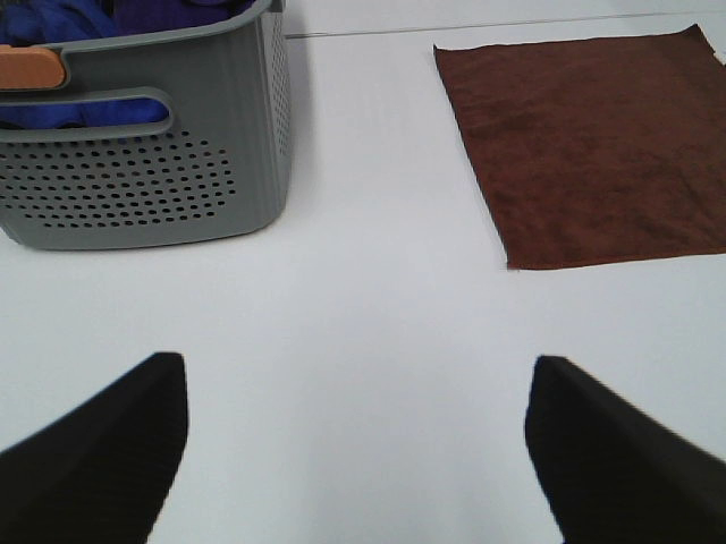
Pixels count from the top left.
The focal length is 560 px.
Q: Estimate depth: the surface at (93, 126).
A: Roughly 373 mm.
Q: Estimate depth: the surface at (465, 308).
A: Roughly 432 mm.
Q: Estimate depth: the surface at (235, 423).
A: Roughly 373 mm.
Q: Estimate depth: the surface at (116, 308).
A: Roughly 433 mm.
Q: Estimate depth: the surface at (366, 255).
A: Roughly 467 mm.
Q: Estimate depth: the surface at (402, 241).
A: Roughly 477 mm.
